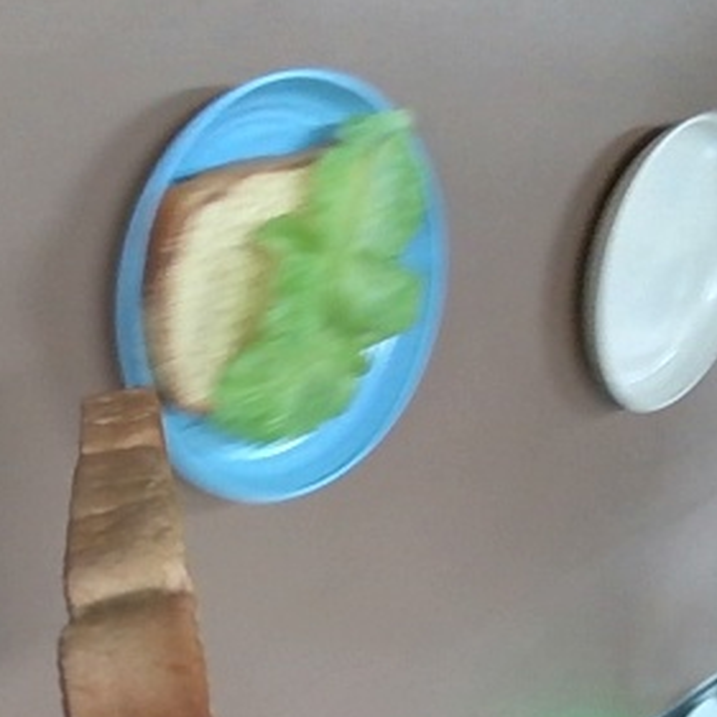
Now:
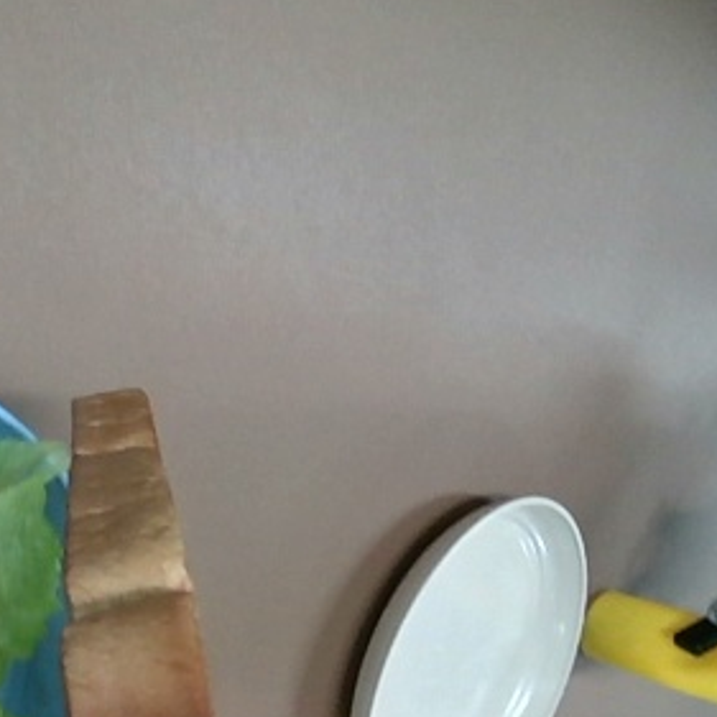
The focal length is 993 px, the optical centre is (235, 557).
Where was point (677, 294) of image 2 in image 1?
out of view
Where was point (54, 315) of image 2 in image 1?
[378, 31]
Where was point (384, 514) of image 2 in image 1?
[591, 146]
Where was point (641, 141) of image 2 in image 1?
out of view
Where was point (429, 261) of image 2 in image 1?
out of view
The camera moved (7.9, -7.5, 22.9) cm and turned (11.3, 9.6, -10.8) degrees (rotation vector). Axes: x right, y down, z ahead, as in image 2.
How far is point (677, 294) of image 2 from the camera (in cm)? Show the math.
Match in image 1: out of view, so can't triangulate
Estimated depth ≈ 61.2 cm
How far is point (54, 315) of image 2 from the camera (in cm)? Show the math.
Match in image 1: (378, 31)
Lens distortion: small
With the camera's turn undone = (378, 31) rotated by (-11.3, -9.6, 10.8) degrees = (276, 283)
Shift in x = 276 − 54 = 222 px
Pixels from centre = 276 − 235 = 41 px
Depth = (focal length × move right − pixels from centre × move ahead) ÷ shift = (993 × 7.9 − 41 × 22.9) ÷ 222 = (7844.7 − 938.9) ÷ 222 = 6905.8 ÷ 222 = 31.1 cm
